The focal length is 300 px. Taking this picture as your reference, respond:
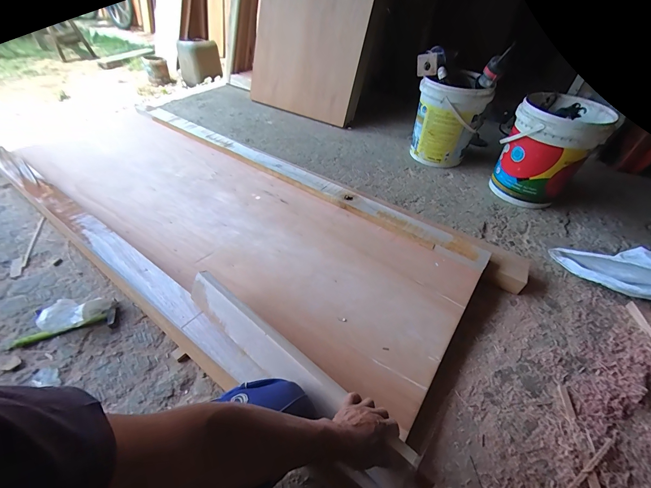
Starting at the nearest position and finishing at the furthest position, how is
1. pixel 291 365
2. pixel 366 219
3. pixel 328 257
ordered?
pixel 291 365
pixel 328 257
pixel 366 219

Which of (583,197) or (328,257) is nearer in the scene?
(328,257)

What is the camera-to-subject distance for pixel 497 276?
917mm

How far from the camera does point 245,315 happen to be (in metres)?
0.666

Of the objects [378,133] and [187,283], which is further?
[378,133]

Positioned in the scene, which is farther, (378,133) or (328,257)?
(378,133)

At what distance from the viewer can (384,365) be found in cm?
70.6

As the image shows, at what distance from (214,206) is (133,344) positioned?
1.699 ft

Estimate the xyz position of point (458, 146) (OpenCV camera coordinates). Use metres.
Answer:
(0.621, -0.456, 1.395)

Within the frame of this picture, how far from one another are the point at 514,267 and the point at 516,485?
0.567 m

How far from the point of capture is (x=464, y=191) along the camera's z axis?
1330 millimetres

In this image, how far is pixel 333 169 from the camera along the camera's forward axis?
4.774 feet

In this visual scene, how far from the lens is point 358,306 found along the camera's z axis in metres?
0.820

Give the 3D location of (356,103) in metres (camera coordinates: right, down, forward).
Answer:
(0.180, -0.808, 1.721)

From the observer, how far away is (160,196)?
1.131 meters

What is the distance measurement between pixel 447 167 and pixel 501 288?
2.503 ft

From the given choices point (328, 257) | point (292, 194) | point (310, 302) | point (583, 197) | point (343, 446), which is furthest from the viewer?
point (583, 197)

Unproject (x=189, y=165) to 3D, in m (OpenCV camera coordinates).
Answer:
(-0.566, -0.327, 1.241)

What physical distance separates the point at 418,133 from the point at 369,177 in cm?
34.4

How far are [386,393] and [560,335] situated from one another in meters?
0.544

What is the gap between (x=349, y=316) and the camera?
79.9cm

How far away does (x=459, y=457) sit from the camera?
2.009ft

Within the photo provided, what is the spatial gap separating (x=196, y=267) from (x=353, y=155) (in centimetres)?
98.1
